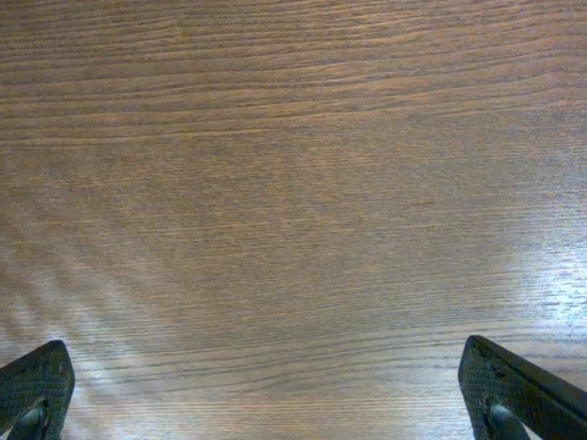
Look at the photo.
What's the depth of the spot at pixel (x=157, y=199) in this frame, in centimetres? It's about 23.0 centimetres away.
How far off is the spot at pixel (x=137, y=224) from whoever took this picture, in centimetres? Somewhere near 23.3 centimetres.
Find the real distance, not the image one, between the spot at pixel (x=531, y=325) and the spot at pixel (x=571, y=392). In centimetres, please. Approximately 21.1 centimetres.
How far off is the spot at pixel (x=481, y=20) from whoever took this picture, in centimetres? Approximately 20.7 centimetres.
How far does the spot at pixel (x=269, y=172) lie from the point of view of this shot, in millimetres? The depth is 226 millimetres.
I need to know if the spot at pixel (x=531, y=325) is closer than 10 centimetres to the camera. No.
